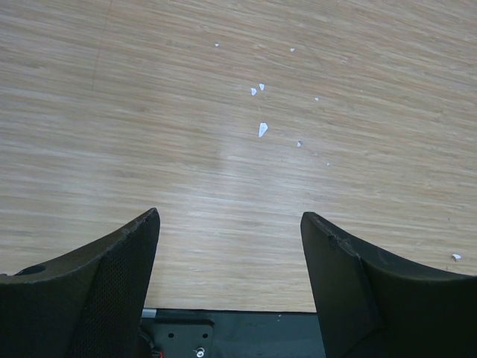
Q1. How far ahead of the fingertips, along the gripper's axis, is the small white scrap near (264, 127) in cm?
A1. 17.1

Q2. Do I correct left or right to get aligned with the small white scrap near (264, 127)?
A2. right

